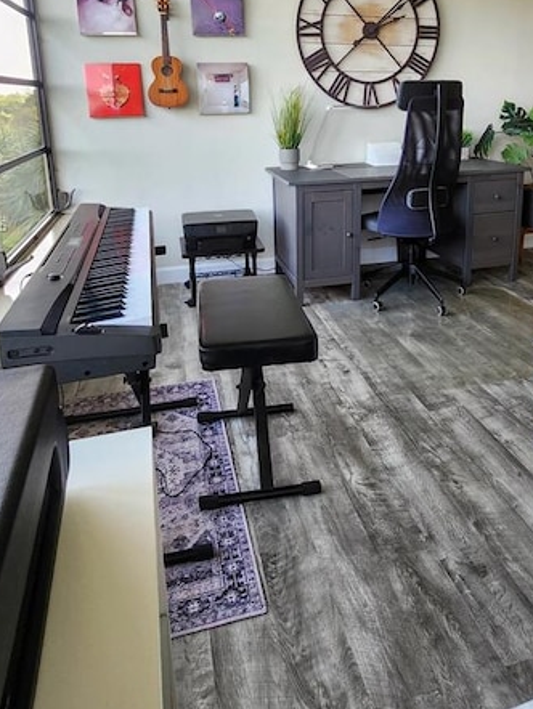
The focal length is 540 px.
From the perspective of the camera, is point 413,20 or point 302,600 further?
point 413,20

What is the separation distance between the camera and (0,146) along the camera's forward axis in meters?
2.36

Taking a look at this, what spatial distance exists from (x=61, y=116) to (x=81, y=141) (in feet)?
0.62

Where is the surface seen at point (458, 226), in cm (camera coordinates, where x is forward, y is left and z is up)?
(335, -126, 85)

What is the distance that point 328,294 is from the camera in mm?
3540

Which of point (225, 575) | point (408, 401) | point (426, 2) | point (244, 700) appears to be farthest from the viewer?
point (426, 2)

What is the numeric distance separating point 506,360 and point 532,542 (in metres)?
1.16

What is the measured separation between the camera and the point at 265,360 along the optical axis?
1.65 m

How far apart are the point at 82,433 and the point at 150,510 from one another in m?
1.37

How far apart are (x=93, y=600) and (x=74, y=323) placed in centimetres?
74

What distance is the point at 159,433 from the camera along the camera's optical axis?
2.27 m

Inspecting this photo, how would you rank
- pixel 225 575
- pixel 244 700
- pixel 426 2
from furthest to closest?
pixel 426 2 → pixel 225 575 → pixel 244 700

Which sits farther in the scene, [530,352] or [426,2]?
[426,2]

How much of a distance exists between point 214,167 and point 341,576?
269 centimetres

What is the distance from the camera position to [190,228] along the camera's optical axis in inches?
123

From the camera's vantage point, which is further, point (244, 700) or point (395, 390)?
point (395, 390)

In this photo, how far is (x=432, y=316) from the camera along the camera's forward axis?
3115mm

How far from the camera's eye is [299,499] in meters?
1.89

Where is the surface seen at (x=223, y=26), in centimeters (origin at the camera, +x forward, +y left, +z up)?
(308, 28, 209)

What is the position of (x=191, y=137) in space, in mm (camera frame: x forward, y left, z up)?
(3379, 496, 1453)

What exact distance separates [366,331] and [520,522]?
1424 mm

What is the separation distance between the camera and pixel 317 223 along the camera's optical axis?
3.14 meters

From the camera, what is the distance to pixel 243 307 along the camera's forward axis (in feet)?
6.01
